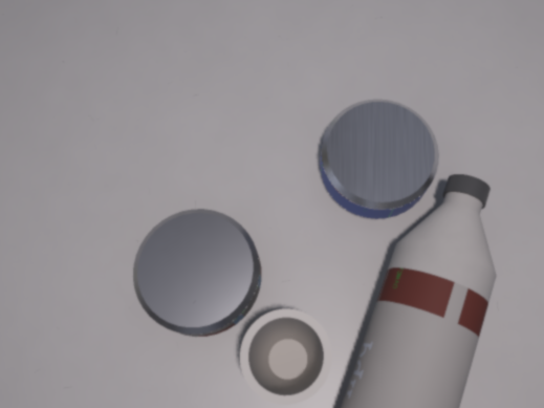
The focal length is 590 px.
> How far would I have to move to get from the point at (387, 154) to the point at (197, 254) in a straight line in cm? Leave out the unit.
15
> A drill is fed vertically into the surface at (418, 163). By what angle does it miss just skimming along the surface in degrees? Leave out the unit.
90
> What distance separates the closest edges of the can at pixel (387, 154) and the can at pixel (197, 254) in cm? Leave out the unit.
7
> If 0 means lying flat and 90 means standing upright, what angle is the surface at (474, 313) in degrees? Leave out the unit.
41
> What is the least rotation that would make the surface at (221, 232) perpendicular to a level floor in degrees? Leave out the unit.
90
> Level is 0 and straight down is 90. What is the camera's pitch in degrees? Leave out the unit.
74
